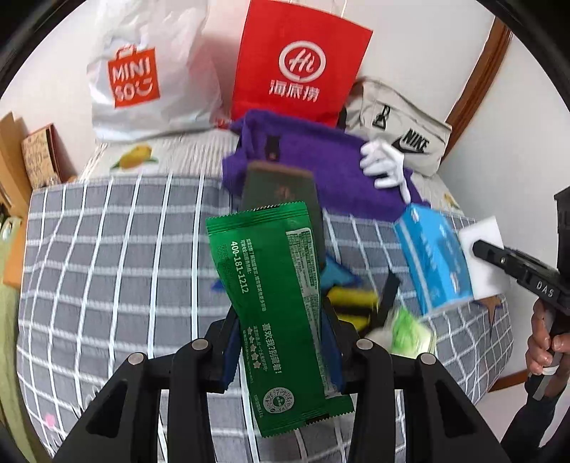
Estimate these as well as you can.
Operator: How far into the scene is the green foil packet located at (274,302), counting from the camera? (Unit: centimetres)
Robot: 10.0
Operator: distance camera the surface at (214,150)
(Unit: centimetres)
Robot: 32.6
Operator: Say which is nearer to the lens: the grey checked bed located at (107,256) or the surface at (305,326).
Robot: surface at (305,326)
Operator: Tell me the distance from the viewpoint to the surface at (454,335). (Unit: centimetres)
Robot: 23.5
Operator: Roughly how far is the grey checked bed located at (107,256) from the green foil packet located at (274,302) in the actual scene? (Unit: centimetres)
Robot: 21.1
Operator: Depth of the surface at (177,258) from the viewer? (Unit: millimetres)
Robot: 211
